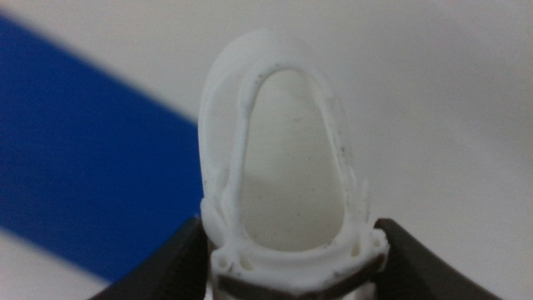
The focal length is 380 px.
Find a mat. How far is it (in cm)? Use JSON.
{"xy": [83, 167], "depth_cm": 19.9}
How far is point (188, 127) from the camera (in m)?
0.207
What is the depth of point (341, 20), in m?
0.216
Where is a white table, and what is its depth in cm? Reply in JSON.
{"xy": [450, 99], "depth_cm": 23.0}
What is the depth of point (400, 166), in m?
0.227
